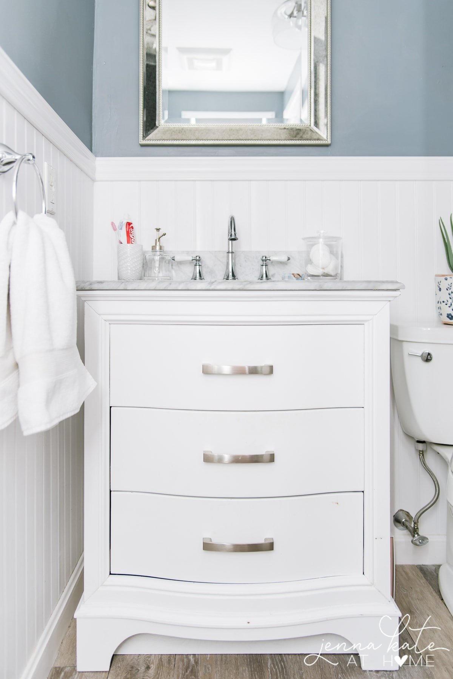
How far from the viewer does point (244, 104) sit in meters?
1.38

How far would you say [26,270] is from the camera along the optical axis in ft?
2.26

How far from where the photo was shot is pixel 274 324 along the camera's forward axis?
0.95 m

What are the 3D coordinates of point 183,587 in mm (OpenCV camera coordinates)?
(-100, 576, 949)

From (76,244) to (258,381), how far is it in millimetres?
720

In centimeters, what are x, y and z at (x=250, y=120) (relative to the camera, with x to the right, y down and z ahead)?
(8, -75, 139)

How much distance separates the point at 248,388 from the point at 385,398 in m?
0.33

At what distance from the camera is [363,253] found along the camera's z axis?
4.65 feet

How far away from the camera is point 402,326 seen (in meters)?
1.23

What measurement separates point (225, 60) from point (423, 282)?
101 cm

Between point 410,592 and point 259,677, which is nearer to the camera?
point 259,677

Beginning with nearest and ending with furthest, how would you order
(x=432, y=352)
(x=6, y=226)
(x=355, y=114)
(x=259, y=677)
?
1. (x=6, y=226)
2. (x=259, y=677)
3. (x=432, y=352)
4. (x=355, y=114)

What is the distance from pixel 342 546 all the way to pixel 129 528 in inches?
20.0

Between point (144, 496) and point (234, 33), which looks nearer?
point (144, 496)

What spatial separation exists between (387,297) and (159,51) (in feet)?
3.71

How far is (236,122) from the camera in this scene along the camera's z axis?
1.39 metres

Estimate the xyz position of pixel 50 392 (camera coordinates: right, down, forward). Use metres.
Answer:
(-0.30, 0.09, 0.70)

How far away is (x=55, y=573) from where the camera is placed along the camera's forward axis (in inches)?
41.0

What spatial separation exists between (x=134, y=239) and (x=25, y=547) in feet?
2.89

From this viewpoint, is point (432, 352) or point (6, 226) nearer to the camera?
point (6, 226)

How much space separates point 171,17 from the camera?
1.36 metres

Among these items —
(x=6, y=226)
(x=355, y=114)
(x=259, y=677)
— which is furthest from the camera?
(x=355, y=114)

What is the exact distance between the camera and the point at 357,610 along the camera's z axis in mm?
953
